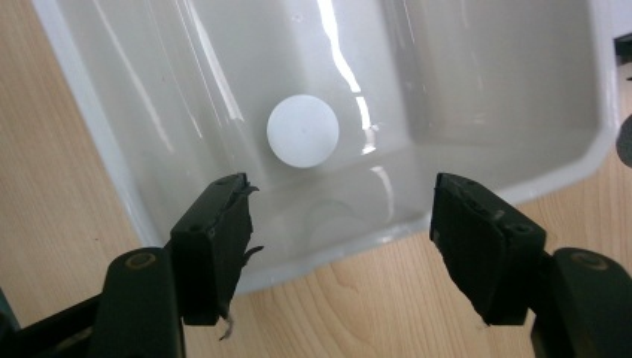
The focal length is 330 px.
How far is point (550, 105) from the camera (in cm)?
14.7
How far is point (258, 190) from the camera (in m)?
0.235
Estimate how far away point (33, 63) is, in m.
0.213
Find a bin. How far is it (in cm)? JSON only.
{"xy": [119, 166], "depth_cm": 10.7}
